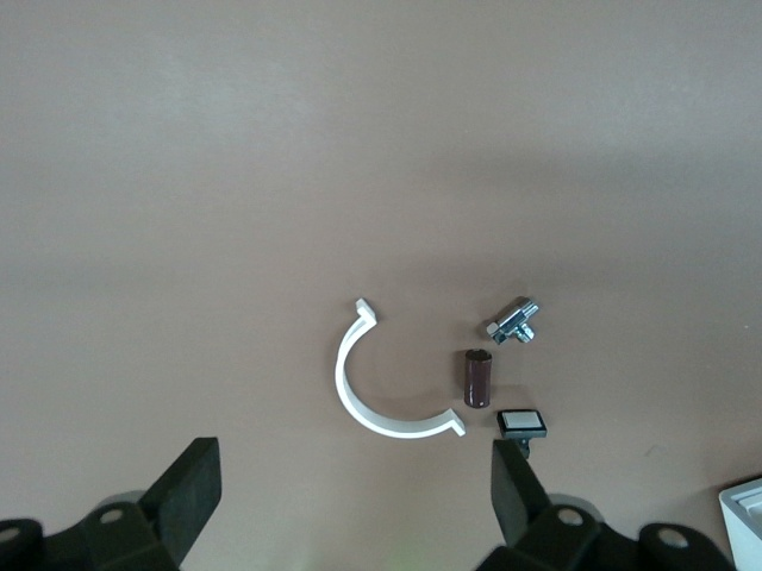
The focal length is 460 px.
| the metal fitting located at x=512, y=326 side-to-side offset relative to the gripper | right by 0.147 m |
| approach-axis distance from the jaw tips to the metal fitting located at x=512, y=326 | 0.333 m |
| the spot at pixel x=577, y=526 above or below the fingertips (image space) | below |
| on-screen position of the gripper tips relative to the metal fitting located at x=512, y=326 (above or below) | below |
